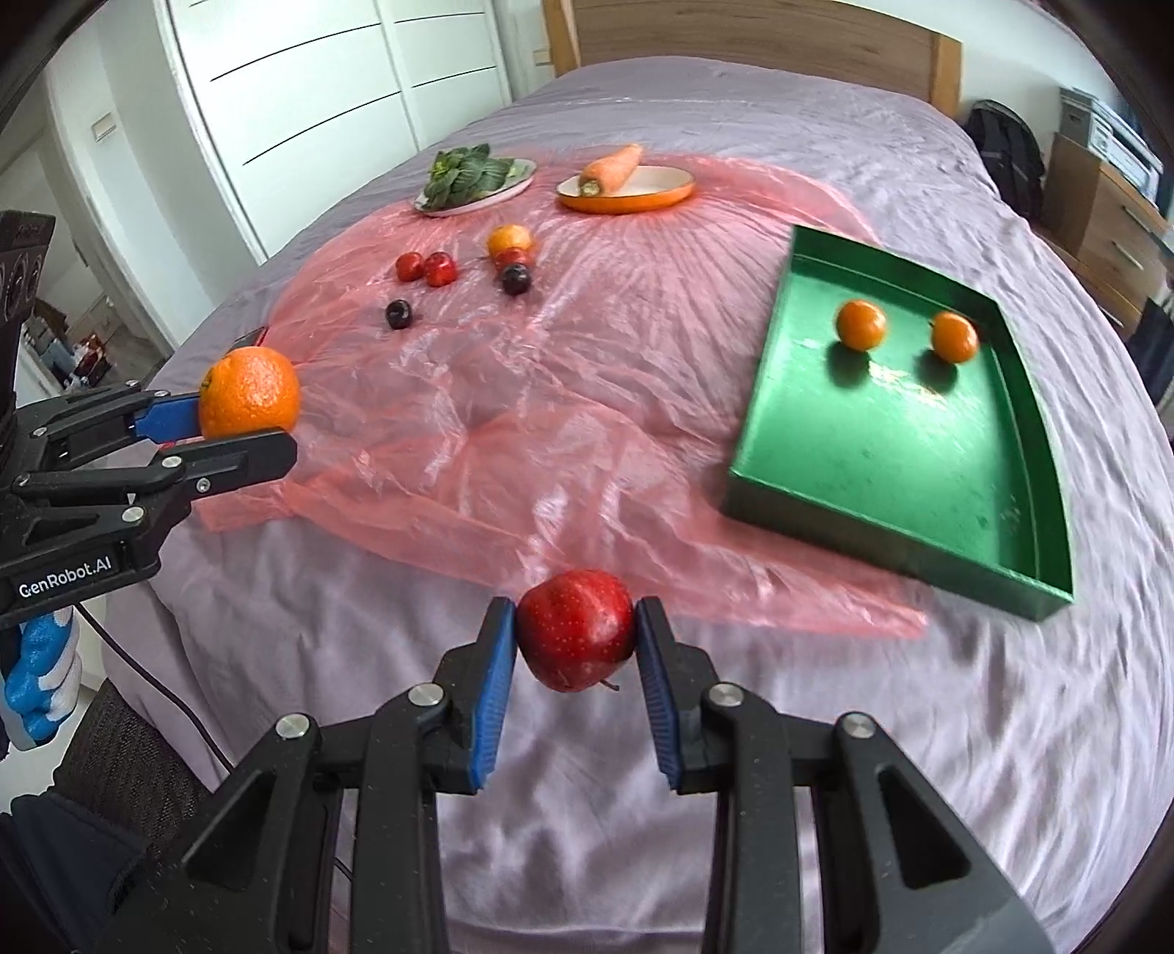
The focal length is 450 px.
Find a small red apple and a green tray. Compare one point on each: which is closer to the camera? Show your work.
Small red apple: at (577, 624), depth ≈ 10.7 cm
Green tray: at (899, 459), depth ≈ 21.6 cm
Depths: 10.7 < 21.6
Closer to the camera: small red apple
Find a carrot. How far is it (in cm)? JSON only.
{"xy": [601, 177], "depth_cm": 43.1}
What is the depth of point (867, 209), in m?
0.410
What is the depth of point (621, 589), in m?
0.117
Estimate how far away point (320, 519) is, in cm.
24.8
